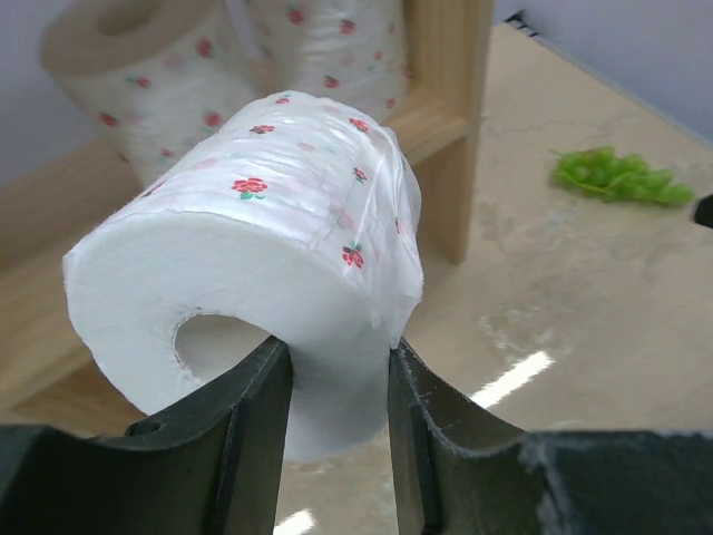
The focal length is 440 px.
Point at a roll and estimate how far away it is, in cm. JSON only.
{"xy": [279, 227], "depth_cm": 10.7}
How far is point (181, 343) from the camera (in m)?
0.14
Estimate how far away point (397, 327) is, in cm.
13.4
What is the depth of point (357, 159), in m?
0.15
